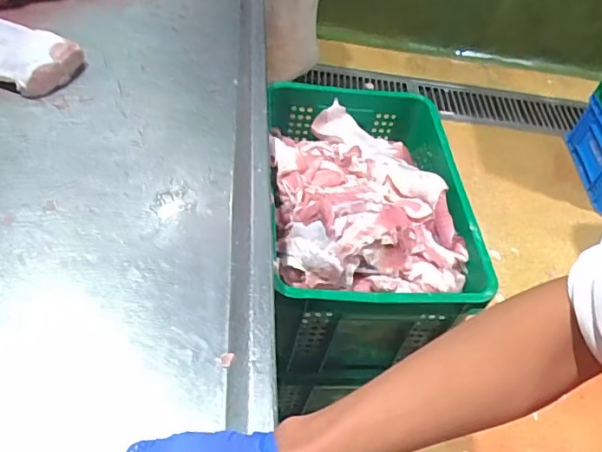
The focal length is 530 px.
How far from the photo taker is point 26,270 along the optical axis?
2.128 ft

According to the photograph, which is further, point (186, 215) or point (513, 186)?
point (513, 186)

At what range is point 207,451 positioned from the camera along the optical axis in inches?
15.30

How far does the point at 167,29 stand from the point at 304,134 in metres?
0.351

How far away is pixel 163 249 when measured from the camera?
2.234ft

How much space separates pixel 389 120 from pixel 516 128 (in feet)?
5.501

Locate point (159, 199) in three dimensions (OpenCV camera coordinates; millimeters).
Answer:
(-199, -38, 748)

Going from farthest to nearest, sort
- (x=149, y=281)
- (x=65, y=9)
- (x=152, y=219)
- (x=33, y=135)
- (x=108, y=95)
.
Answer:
(x=65, y=9) > (x=108, y=95) > (x=33, y=135) > (x=152, y=219) > (x=149, y=281)

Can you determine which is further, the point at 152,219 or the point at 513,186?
the point at 513,186

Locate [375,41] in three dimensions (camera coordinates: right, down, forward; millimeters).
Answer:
(385, -959, 2759)

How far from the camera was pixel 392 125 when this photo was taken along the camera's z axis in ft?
3.869

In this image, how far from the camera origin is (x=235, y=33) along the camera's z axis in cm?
105.3

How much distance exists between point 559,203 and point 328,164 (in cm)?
170.4

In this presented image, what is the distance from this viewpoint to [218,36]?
1.052 m

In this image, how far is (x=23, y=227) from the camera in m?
0.684

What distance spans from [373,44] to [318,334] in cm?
224.0

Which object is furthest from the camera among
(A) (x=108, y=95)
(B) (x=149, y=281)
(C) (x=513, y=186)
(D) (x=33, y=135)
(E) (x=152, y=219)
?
(C) (x=513, y=186)

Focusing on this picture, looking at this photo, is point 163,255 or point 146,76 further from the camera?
point 146,76

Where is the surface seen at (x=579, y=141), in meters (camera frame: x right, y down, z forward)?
(1.285, -0.388, 2.446)

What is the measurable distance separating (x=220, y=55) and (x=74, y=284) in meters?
0.551

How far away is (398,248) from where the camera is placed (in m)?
0.862

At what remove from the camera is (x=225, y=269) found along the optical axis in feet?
2.210

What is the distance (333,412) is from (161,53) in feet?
2.570
